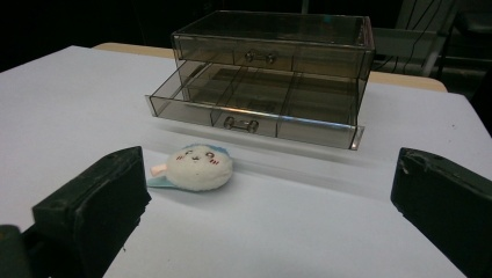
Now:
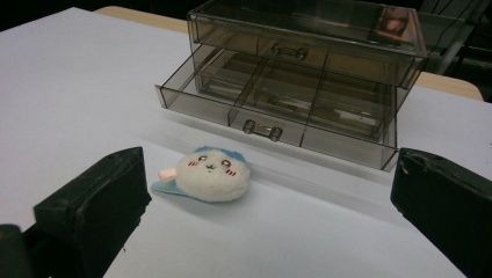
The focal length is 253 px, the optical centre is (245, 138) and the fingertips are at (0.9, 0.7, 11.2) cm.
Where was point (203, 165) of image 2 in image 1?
[189, 157]
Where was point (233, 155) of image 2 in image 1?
[217, 149]
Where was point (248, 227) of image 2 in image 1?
[234, 210]
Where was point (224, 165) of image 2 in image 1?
[208, 156]
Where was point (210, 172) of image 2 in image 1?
[195, 162]
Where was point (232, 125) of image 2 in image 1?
[215, 125]
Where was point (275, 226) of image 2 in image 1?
[258, 207]
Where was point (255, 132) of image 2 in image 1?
[235, 126]
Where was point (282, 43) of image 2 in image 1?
[254, 51]
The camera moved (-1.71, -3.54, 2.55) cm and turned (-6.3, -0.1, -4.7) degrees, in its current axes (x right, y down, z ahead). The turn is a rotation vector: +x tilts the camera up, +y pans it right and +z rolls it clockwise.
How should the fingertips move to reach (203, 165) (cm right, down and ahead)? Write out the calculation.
Same point in image 1: (189, 157)
Lens distortion: small
With the camera's turn undone = (189, 157) rotated by (6.3, 0.1, 4.7) degrees = (189, 125)
Shift in y = 125 - 165 = -40 px
Pixels from centre = 125 - 138 = -13 px
Depth = (focal length * move down - pixels from centre * move ahead) / shift = (253 * (-3.54) - (-13) * 2.55) / (-40) = (-895.62 - (-33.15)) / (-40) = -862.47 / (-40) = 21.6 cm
Right of the camera = (x - centre x) * depth / focal length = (203 - 245) * 21.6 / 253 = -3.6 cm
Down from the camera = (y - centre y) * depth / focal length = (165 - 138) * 21.6 / 253 = 2.3 cm
From the fingertips = (right, down, depth) - fingertips = (-3.6, 2.3, 21.6) - (0.9, 0.7, 11.2) = (-4.5, 1.6, 10.4) cm
Between the fingers? no
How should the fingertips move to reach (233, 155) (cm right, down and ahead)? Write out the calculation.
Same point in image 1: (217, 149)
Lens distortion: small
With the camera's turn undone = (217, 149) rotated by (6.3, 0.1, 4.7) degrees = (218, 119)
Shift in y = 119 - 155 = -36 px
Pixels from centre = 119 - 138 = -19 px
Depth = (focal length * move down - pixels from centre * move ahead) / shift = (253 * (-3.54) - (-19) * 2.55) / (-36) = (-895.62 - (-48.45)) / (-36) = -847.17 / (-36) = 23.5 cm
Right of the camera = (x - centre x) * depth / focal length = (233 - 245) * 23.5 / 253 = -1.1 cm
Down from the camera = (y - centre y) * depth / focal length = (155 - 138) * 23.5 / 253 = 1.6 cm
From the fingertips = (right, down, depth) - fingertips = (-1.1, 1.6, 23.5) - (0.9, 0.7, 11.2) = (-2.0, 0.9, 12.3) cm
Between the fingers? no
